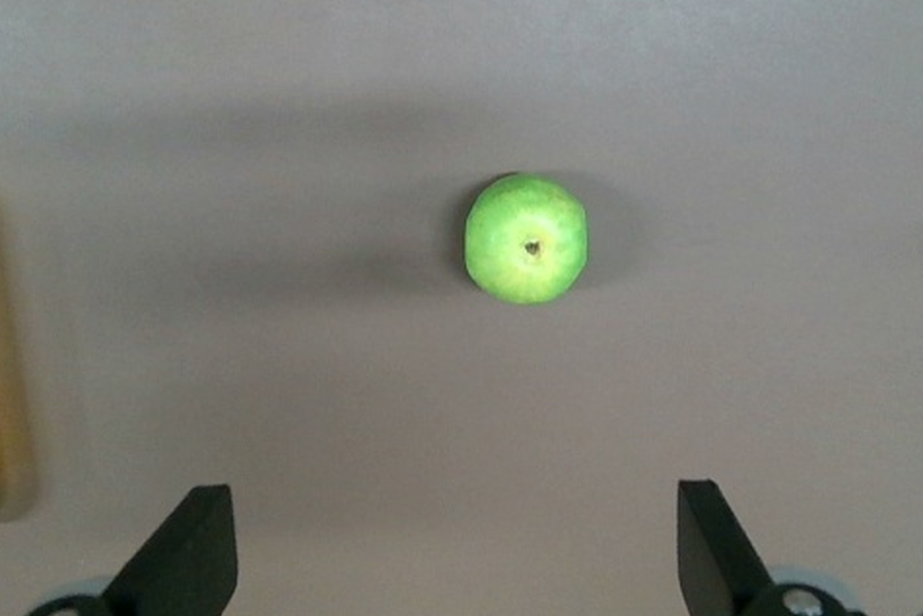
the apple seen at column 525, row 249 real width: 7.2 cm
